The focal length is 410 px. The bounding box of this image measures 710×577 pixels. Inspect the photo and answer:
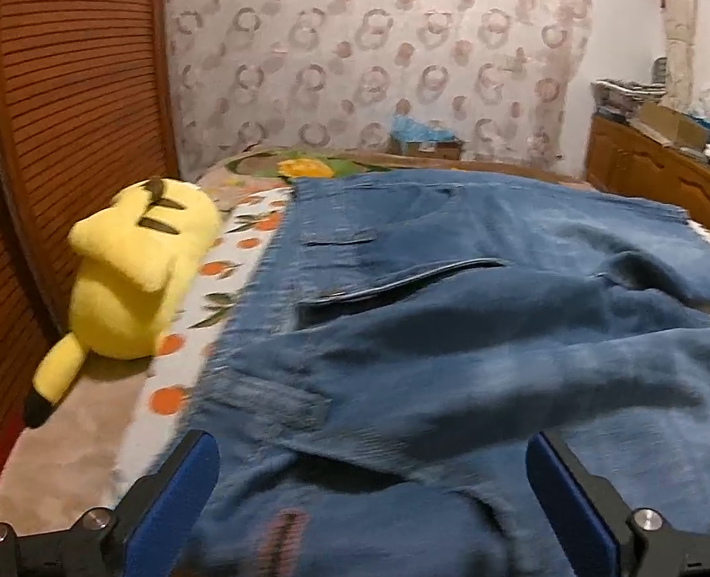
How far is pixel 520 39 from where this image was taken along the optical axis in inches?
67.71

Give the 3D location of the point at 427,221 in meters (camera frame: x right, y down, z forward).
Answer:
(0.064, -0.060, 0.355)

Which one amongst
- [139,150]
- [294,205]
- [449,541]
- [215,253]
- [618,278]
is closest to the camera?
[449,541]

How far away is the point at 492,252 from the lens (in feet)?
1.04

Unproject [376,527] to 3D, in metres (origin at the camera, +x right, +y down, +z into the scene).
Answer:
(0.007, 0.086, 0.129)

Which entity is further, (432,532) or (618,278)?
(618,278)

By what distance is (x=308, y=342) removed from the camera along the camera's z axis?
19.1 cm

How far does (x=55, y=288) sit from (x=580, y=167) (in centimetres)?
253.0

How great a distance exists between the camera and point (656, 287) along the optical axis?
254 mm

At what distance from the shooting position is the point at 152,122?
3.331 feet

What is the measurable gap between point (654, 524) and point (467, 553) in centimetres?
7.8

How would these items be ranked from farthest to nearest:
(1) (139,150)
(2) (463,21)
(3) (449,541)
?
1. (2) (463,21)
2. (1) (139,150)
3. (3) (449,541)

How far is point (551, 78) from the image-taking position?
1.80 meters

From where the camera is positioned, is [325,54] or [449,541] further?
[325,54]

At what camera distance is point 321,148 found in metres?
2.08

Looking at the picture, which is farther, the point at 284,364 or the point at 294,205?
the point at 294,205

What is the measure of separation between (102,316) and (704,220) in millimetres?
1919

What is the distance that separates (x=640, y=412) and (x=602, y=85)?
2370 millimetres

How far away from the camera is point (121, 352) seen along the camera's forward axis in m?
0.52

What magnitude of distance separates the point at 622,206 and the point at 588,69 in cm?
201.0

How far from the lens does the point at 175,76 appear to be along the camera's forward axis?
1.81 meters

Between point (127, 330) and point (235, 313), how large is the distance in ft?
1.12

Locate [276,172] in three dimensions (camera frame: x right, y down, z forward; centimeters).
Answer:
(-25.1, -37.3, 125.7)
